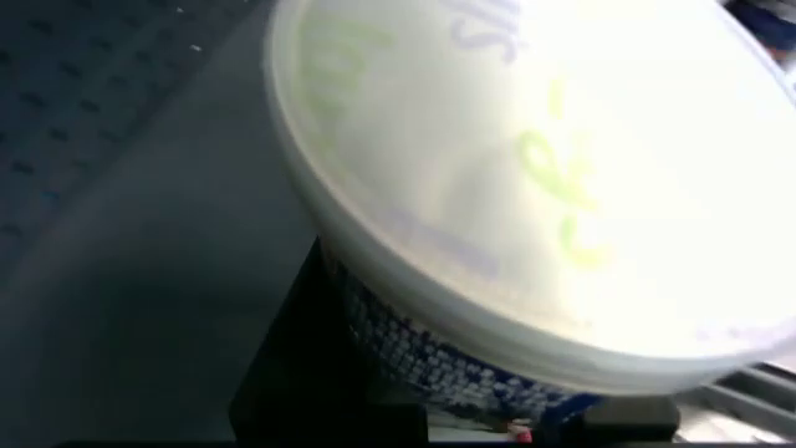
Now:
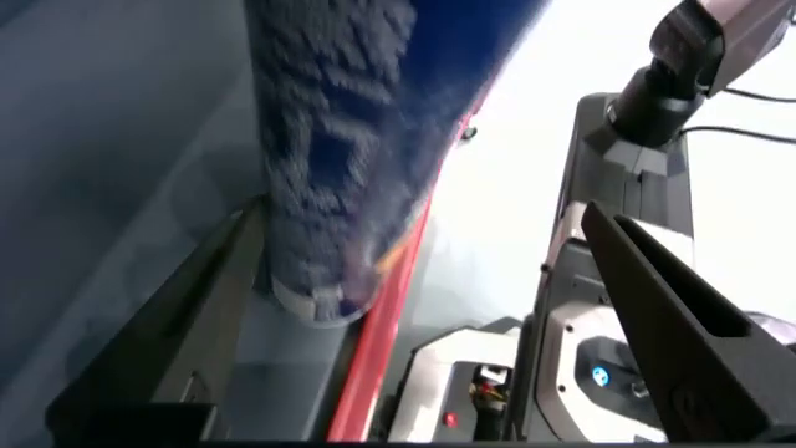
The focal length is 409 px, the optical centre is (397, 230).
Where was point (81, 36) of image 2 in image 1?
[186, 145]
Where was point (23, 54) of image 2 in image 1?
[132, 170]
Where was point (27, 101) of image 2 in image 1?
[141, 228]
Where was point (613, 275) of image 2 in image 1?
on the gripper
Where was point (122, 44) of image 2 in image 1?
[227, 152]
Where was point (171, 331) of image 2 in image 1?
on the gripper
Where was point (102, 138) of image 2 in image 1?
[219, 271]
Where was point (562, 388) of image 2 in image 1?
out of view
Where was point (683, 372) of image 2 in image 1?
on the gripper
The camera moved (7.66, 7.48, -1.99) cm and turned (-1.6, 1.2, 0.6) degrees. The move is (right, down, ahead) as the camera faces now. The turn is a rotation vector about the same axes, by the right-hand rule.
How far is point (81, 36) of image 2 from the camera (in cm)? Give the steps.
Match in image 1: (186, 145)
Lens distortion: small
Corrected for the turn = (186, 145) rotated by (1.6, -1.2, -0.6) degrees = (173, 134)
Shift in y = 134 - 36 = 98 px
Pixels from centre = 134 - 230 = -96 px
Depth = (focal length * move down - pixels from centre * move ahead) / shift = (409 * 7.48 - (-96) * (-1.99)) / 98 = (3059.32 - 191.04) / 98 = 2868.28 / 98 = 29.3 cm
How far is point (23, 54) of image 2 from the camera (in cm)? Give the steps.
Match in image 1: (132, 170)
Lens distortion: small
Corrected for the turn = (132, 170) rotated by (1.6, -1.2, -0.6) degrees = (118, 160)
Shift in y = 160 - 54 = 106 px
Pixels from centre = 160 - 230 = -70 px
Depth = (focal length * move down - pixels from centre * move ahead) / shift = (409 * 7.48 - (-70) * (-1.99)) / 106 = (3059.32 - 139.3) / 106 = 2920.02 / 106 = 27.5 cm
